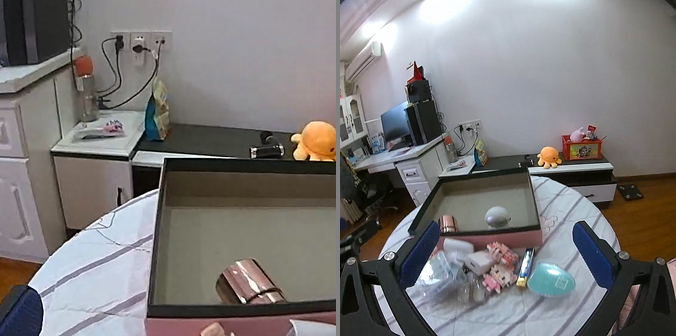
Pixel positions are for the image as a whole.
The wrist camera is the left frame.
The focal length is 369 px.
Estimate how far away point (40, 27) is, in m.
1.132
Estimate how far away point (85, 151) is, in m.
1.246
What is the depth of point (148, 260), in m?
0.376
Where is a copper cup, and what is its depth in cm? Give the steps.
Pixel: (248, 283)
Opposite edges: (216, 283), (272, 281)
Size in the image = √((272 − 216)² + (283 − 281)²) = 56 px
Physical size ≈ 4.7 cm
Distance = focal length × physical size ÷ size in the image = 369 × 4.7 ÷ 56 = 31.0 cm
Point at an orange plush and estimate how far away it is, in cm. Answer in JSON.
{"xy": [315, 140], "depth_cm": 121.7}
